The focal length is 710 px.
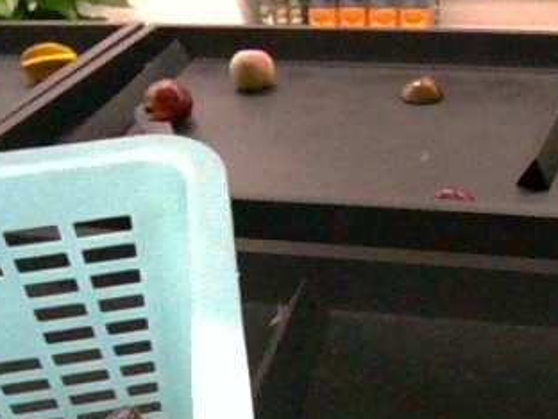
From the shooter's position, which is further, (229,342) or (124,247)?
(124,247)

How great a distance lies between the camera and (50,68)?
1557 millimetres

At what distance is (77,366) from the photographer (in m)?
0.36

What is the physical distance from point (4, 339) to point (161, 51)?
1349 millimetres

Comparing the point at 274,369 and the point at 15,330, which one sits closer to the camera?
the point at 15,330

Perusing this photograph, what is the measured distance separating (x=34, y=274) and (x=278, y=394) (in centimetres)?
36.1

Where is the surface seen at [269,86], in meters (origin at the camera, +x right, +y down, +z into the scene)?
(-0.016, -0.245, 1.487)

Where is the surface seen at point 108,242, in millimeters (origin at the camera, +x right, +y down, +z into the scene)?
(-73, 15, 322)

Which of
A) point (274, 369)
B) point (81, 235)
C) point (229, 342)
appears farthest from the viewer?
point (274, 369)

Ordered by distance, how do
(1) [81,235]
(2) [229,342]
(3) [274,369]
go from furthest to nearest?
(3) [274,369]
(1) [81,235]
(2) [229,342]

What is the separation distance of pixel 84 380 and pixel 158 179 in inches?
4.80

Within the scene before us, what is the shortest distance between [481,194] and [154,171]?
78.6 centimetres

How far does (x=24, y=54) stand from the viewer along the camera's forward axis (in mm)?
1589

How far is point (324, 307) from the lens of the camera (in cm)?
79.5

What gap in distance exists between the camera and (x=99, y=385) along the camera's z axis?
1.206ft

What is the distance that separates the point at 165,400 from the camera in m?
0.37

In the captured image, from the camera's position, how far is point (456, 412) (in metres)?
0.64

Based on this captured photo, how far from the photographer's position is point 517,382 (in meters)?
0.67

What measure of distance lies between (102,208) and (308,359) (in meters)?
0.44

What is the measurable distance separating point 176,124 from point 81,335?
3.281 ft

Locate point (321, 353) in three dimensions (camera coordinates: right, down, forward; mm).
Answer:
(44, 151, 736)

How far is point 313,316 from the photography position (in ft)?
2.53
